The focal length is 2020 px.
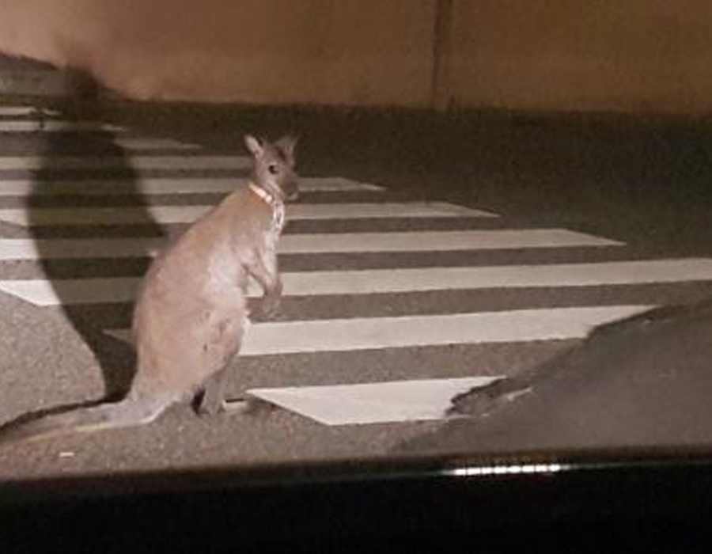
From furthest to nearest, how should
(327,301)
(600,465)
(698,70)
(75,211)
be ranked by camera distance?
(698,70), (75,211), (327,301), (600,465)

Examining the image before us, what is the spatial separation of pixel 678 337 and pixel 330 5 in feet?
20.9

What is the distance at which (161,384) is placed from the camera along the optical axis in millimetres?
4211

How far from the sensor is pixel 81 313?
562 centimetres

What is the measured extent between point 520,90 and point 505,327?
601cm

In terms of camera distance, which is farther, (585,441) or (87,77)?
(87,77)

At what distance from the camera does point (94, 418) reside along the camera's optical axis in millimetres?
4160

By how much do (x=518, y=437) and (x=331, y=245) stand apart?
9.97ft

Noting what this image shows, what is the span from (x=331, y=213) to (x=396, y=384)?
306 cm

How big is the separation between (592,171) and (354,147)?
50.0 inches

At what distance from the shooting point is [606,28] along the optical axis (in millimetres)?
11148

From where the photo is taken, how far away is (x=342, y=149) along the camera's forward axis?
32.4 feet

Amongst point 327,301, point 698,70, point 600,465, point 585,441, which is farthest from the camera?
point 698,70

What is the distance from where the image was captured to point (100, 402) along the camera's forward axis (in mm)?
4488

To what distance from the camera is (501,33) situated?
1141 centimetres

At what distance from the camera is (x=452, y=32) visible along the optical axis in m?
11.5

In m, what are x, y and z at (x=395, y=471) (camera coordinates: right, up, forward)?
(0.02, -0.09, 0.93)

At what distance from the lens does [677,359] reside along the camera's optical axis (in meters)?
5.09

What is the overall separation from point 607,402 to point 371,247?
103 inches

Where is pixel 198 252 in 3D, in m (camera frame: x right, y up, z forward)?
(-0.33, 0.05, 4.20)

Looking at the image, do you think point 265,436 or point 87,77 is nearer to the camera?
point 265,436

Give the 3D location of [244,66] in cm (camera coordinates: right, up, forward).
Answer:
(-63, 119, 1143)

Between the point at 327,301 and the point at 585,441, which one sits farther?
the point at 327,301
